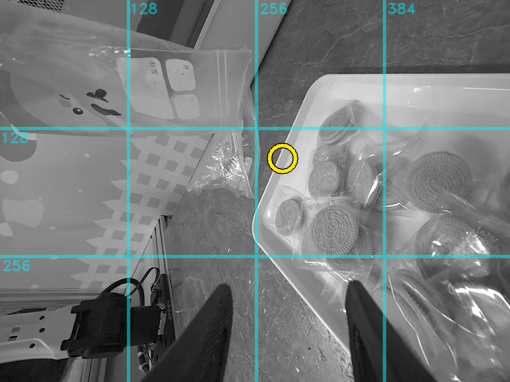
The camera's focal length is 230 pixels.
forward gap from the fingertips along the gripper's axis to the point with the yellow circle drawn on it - 9 in
